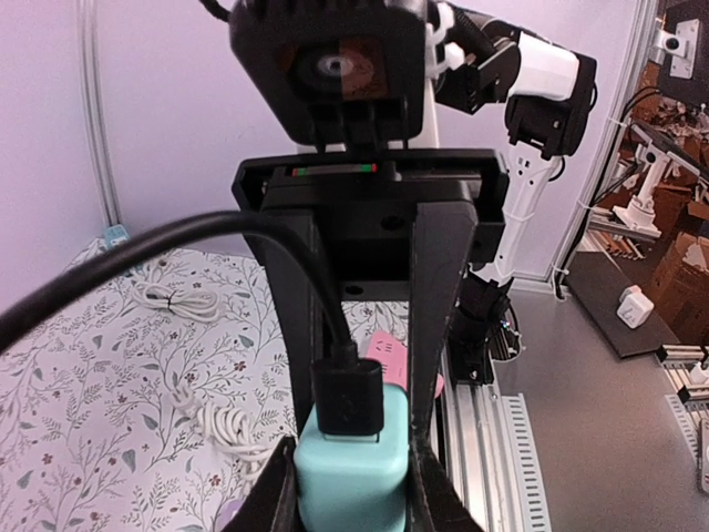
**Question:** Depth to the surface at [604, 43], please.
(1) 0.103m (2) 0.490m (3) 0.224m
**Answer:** (2) 0.490m

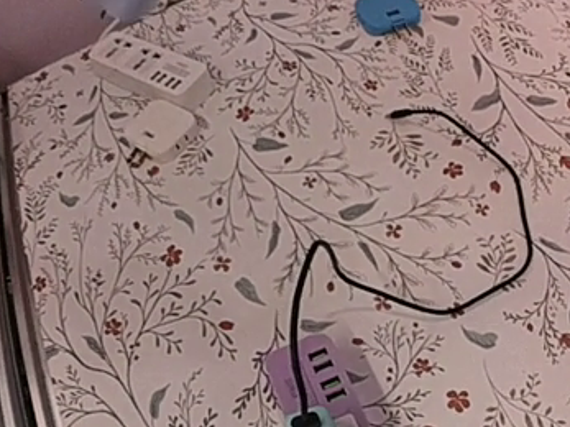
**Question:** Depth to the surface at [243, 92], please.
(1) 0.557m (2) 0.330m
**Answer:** (1) 0.557m

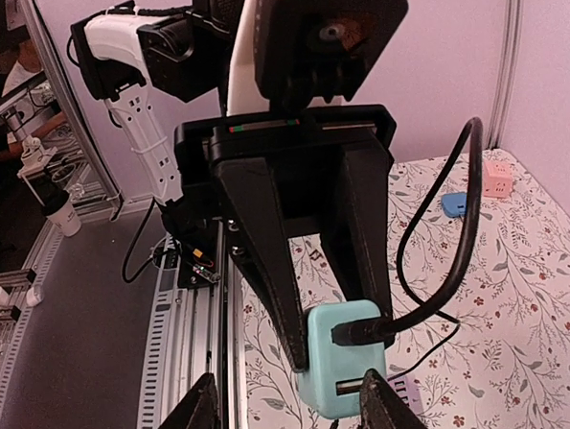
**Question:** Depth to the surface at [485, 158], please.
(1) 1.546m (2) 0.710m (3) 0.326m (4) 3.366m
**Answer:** (2) 0.710m

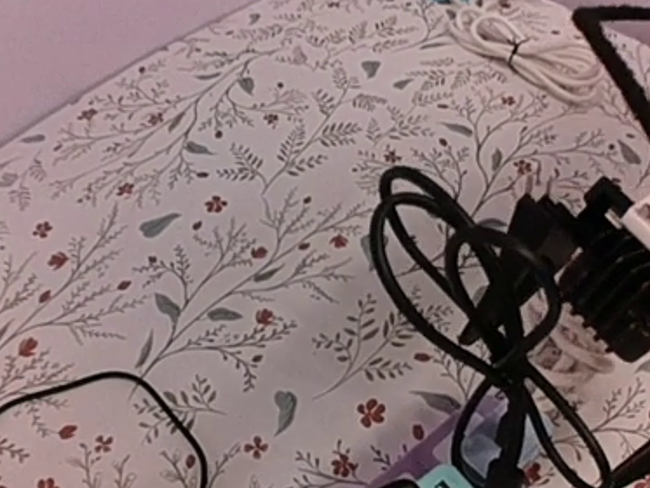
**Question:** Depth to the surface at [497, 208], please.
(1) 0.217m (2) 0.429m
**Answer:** (2) 0.429m

